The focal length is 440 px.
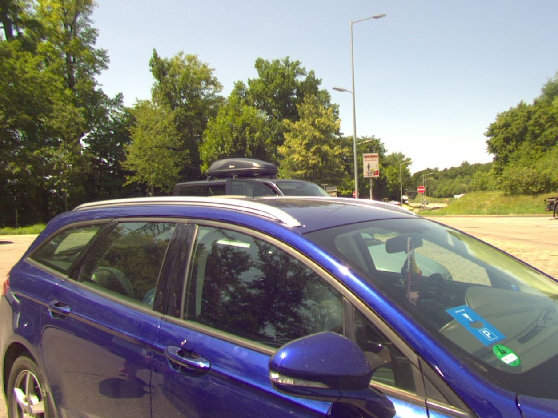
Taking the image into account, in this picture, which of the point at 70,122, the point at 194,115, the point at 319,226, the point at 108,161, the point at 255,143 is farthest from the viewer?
the point at 194,115

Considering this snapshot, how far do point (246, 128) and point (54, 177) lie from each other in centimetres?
1454

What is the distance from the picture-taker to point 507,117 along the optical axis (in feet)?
164

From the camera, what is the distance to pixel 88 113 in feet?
118

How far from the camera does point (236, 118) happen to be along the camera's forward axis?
114 ft

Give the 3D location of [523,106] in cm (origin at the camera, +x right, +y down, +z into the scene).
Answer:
(2716, -1100, 4824)

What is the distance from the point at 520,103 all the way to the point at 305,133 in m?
34.0

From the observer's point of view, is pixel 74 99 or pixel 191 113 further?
pixel 191 113

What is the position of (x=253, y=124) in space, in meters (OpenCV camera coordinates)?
(-2.14, -6.89, 36.91)

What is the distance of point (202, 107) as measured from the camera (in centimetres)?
4994

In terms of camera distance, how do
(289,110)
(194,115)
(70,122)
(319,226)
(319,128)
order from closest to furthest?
(319,226) < (319,128) < (70,122) < (194,115) < (289,110)

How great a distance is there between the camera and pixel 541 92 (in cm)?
4810

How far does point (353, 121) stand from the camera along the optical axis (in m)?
27.0

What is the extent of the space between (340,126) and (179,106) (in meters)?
27.8

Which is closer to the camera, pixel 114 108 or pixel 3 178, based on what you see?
pixel 3 178

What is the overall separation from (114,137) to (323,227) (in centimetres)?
3971

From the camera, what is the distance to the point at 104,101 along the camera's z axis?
43116 mm

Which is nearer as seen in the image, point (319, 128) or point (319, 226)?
point (319, 226)

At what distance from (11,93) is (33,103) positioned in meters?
3.75

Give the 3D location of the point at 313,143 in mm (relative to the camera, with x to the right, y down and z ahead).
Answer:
(2019, -3663, 25304)

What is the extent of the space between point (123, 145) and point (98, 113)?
28.2ft

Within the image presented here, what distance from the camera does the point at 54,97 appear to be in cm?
3027

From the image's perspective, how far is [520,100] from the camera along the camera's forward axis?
47102mm
